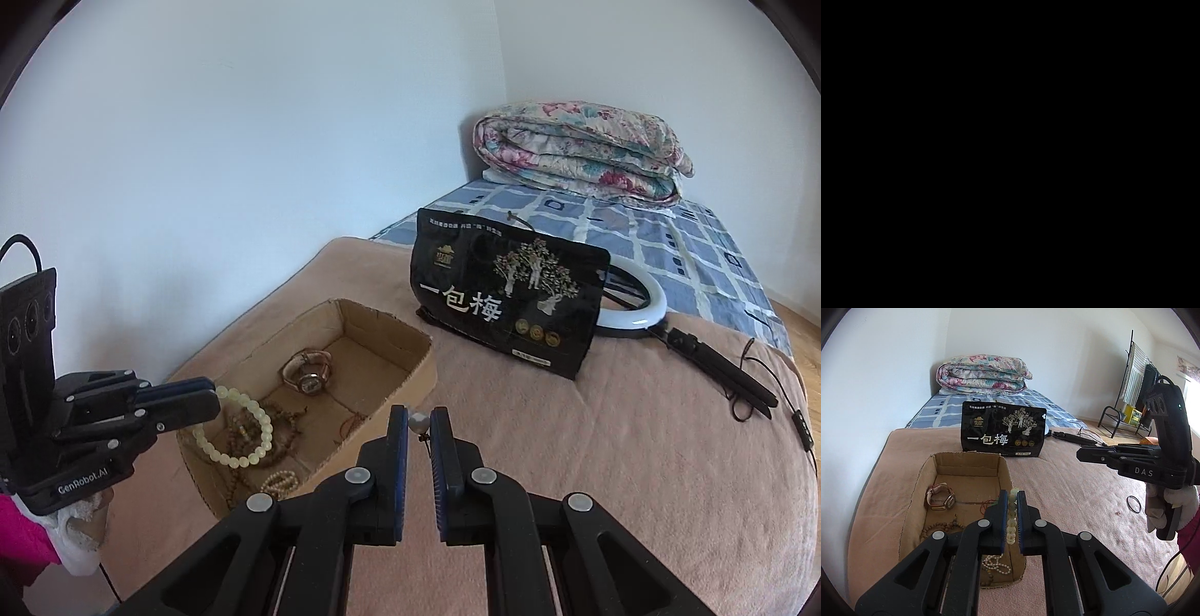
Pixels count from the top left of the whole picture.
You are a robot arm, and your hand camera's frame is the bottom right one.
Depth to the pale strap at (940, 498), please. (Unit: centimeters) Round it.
I'd estimate 27 cm.
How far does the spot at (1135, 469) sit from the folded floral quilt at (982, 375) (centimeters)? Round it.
About 111 cm apart.
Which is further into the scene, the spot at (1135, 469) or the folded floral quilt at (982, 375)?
That would be the folded floral quilt at (982, 375).
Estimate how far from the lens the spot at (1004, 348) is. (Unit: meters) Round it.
That's 1.23 m.
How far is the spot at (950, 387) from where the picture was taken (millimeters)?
About 924 mm.
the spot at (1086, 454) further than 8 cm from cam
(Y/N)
Y.
